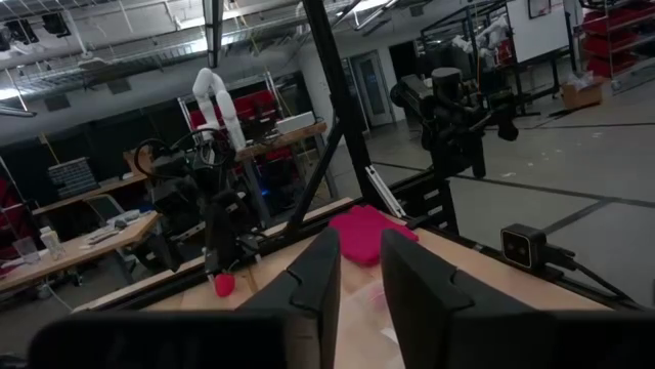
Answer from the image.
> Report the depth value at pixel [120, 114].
Its depth is about 4.34 m.
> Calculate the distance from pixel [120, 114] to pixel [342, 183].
It comes to 3.36 m.
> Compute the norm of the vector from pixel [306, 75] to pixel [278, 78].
~0.40 m
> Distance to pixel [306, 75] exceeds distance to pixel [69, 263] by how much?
Around 2.99 m, I think.
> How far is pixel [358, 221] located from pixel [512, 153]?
Close to 3.48 m.
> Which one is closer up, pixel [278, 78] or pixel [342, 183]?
Pixel [342, 183], I think.
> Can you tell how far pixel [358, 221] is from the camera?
0.74 m.
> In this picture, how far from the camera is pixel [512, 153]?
Approximately 3.60 m.
